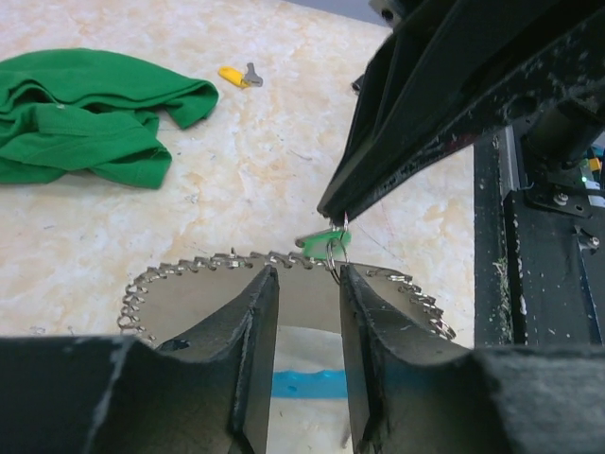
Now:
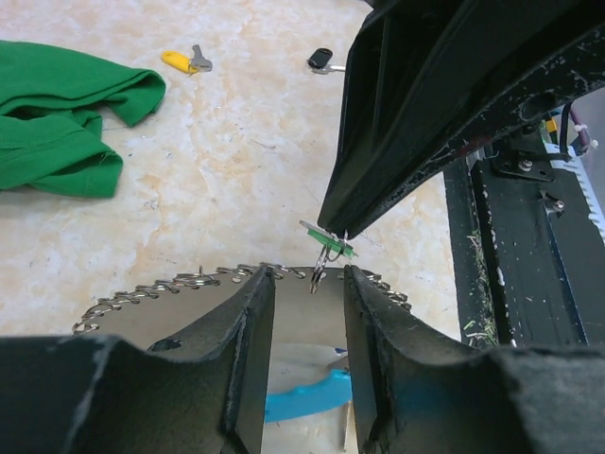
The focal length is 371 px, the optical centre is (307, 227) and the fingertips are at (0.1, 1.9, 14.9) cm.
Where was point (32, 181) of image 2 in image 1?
[93, 166]
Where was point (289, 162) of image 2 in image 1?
[323, 174]
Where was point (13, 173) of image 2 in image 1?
[78, 157]
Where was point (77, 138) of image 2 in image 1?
[135, 133]
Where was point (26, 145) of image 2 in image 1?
[93, 134]
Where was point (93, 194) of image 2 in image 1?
[142, 184]
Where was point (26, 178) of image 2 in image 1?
[89, 162]
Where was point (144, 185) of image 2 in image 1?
[187, 181]
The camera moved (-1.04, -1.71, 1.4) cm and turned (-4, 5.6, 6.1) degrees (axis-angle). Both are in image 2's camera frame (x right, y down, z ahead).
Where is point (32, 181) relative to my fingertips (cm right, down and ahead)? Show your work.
In image 1: (93, 166)
Lens distortion: small
Corrected for the turn = (93, 166) rotated by (4, -5.6, -6.1) degrees = (31, 161)
Disparity in y = 161 - 181 = -20 px
Pixels from centre = 161 - 227 = -66 px
Depth = (focal length * move down - pixels from centre * move ahead) / disparity = (371 * (-1.71) - (-66) * 1.4) / (-20) = (-634.41 - (-92.4)) / (-20) = -542.01 / (-20) = 27.1 cm
Right of the camera ~ -20.4 cm
Down from the camera ~ -3.4 cm
From the fingertips = (right, down, depth) - fingertips = (-20.4, -3.4, 27.1) - (0.1, 1.9, 14.9) = (-20.5, -5.3, 12.2) cm
Between the fingers? no
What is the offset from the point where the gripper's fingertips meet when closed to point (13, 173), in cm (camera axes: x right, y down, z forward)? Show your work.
In image 1: (78, 157)
Lens distortion: small
Corrected for the turn = (78, 157) rotated by (4, -5.6, -6.1) degrees = (12, 153)
Disparity in y = 153 - 173 = -20 px
Pixels from centre = 153 - 227 = -74 px
Depth = (focal length * move down - pixels from centre * move ahead) / disparity = (371 * (-1.71) - (-74) * 1.4) / (-20) = (-634.41 - (-103.6)) / (-20) = -530.81 / (-20) = 26.5 cm
Right of the camera ~ -21.3 cm
Down from the camera ~ -3.9 cm
From the fingertips = (right, down, depth) - fingertips = (-21.3, -3.9, 26.5) - (0.1, 1.9, 14.9) = (-21.4, -5.8, 11.6) cm
Between the fingers? no
